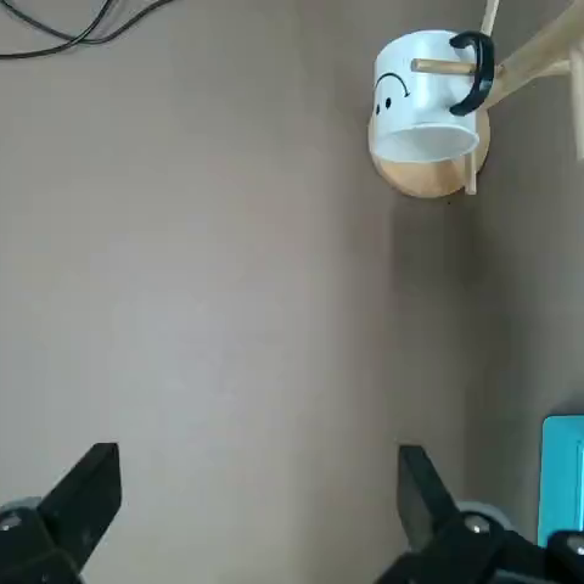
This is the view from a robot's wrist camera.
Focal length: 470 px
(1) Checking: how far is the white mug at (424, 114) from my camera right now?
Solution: 0.382 m
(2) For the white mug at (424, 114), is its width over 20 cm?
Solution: no
